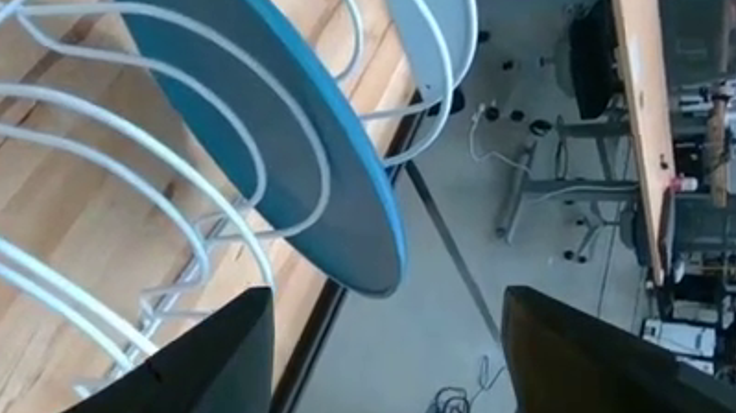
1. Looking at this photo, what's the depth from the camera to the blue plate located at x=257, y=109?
Roughly 0.31 m.
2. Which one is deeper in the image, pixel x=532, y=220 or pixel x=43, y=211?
Pixel x=532, y=220.
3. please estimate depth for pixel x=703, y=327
Roughly 4.66 m.
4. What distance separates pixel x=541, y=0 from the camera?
Roughly 2.55 m.
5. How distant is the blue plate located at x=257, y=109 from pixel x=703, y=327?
Roughly 5.16 m.
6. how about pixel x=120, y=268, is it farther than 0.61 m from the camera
No.
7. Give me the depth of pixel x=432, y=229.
Roughly 2.71 m.
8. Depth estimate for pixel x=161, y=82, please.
Roughly 0.44 m.
